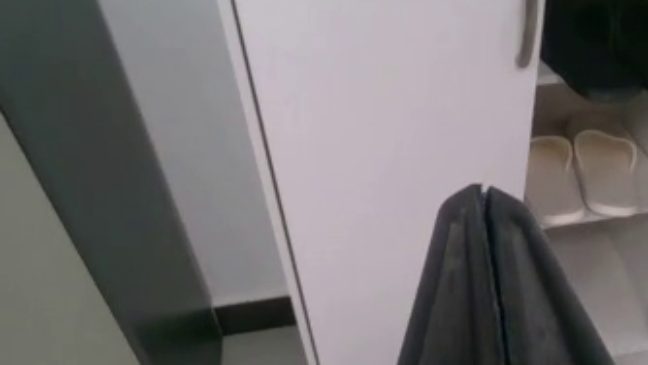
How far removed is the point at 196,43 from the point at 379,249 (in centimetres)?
38.2

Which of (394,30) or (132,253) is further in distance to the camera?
(132,253)

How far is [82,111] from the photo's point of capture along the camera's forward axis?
754 millimetres

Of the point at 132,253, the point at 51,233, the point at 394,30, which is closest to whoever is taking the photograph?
the point at 394,30

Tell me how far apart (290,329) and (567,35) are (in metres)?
0.771

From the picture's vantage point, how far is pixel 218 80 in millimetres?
940

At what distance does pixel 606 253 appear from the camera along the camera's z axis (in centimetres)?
107.5

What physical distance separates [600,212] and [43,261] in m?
0.665

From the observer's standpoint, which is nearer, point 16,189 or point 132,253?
point 16,189

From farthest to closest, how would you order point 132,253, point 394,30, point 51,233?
point 132,253 → point 51,233 → point 394,30

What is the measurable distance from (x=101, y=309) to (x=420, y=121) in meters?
0.414

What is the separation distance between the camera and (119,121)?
86.7 cm

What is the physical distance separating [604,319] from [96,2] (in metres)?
0.850

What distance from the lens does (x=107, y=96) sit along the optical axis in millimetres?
840

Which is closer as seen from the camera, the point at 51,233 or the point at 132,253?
the point at 51,233

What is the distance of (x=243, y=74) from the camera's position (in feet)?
1.896

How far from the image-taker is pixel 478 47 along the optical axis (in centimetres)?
58.4

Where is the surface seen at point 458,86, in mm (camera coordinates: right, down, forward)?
(128, -91, 608)

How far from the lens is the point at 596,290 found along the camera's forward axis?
3.340 ft

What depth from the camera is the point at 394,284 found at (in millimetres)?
777

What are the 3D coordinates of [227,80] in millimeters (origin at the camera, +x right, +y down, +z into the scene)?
(-128, -138, 937)

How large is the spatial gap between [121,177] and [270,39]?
0.360m

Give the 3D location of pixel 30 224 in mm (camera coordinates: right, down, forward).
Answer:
(-278, 43, 671)
